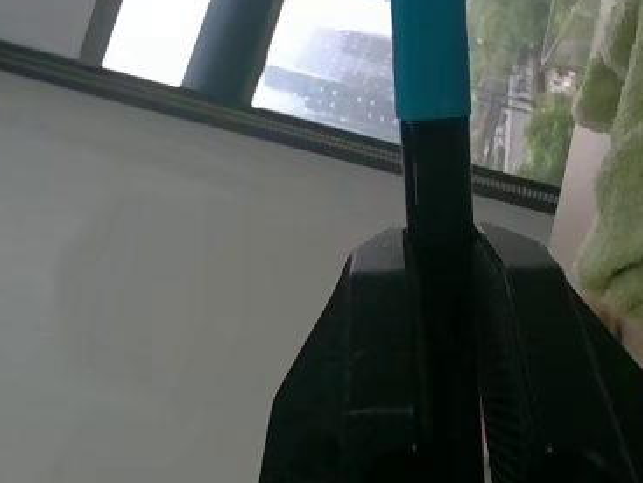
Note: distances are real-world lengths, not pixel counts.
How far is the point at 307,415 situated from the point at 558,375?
0.077ft

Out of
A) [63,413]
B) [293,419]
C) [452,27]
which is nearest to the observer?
[293,419]

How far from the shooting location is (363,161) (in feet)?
2.443

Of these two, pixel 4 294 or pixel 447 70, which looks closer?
pixel 447 70

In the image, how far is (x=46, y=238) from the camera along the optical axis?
0.685 m

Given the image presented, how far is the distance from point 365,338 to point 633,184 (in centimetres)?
25.0

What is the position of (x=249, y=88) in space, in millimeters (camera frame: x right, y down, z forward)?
(-78, -169, 758)

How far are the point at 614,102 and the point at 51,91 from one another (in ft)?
1.855

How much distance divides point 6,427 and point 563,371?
26.13 inches

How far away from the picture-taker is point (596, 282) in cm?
32.0

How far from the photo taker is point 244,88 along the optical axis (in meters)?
0.755

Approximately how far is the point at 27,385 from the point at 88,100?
0.282 m

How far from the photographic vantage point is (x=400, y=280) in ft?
0.260

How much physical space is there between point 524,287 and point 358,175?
25.75 inches

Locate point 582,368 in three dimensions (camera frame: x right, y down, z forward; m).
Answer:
(0.025, 0.012, 0.065)

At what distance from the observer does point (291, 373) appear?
7.1cm

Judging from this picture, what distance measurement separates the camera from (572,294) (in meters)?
0.077

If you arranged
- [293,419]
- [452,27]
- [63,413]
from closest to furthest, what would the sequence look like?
[293,419], [452,27], [63,413]

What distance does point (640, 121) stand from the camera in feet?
0.955

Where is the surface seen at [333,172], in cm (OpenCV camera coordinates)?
(1.4, -7.3, 72.7)

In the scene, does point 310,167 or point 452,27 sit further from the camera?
point 310,167

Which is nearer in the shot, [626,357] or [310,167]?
[626,357]

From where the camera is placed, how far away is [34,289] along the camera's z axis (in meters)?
0.671
